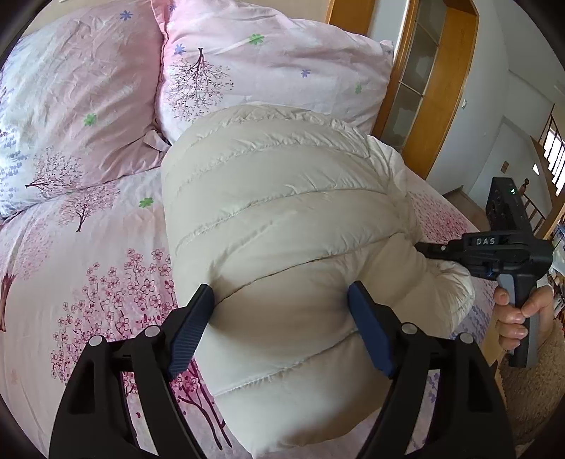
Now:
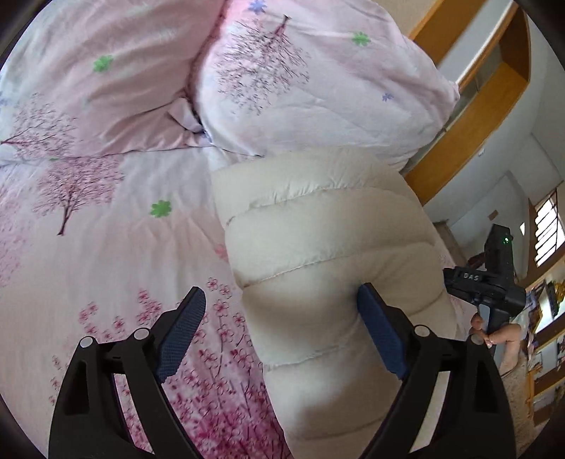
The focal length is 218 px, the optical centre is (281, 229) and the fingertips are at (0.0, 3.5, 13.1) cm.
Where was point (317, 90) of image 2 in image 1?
[243, 90]
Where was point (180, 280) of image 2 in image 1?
[156, 239]
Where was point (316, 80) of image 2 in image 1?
[240, 83]
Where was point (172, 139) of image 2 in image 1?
[151, 160]
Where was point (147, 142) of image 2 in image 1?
[134, 166]
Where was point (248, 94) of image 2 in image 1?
[194, 112]
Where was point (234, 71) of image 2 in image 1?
[180, 100]
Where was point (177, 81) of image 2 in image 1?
[144, 119]
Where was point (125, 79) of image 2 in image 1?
[108, 126]
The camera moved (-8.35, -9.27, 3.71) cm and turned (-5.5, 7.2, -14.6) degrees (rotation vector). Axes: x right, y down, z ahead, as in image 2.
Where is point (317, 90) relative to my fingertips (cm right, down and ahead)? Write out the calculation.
Match in image 1: (243, 90)
Lens distortion: too large to triangulate
Estimated depth ≈ 24.7 cm
Right of the camera ≈ 5.0 cm
Down from the camera ≈ -18.8 cm
Offset = (right, down, depth) − fingertips = (5.0, -18.8, 24.7) − (0.0, 3.5, 13.1) = (5.0, -22.3, 11.6) cm
Would the fingertips close on that exact spot? no
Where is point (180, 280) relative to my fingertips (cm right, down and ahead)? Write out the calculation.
Match in image 1: (156, 239)
Lens distortion: too large to triangulate
Estimated depth ≈ 16.7 cm
Right of the camera ≈ -8.5 cm
Down from the camera ≈ 4.3 cm
Offset = (right, down, depth) − fingertips = (-8.5, 4.3, 16.7) − (0.0, 3.5, 13.1) = (-8.5, 0.8, 3.6) cm
Would the fingertips close on that exact spot? no
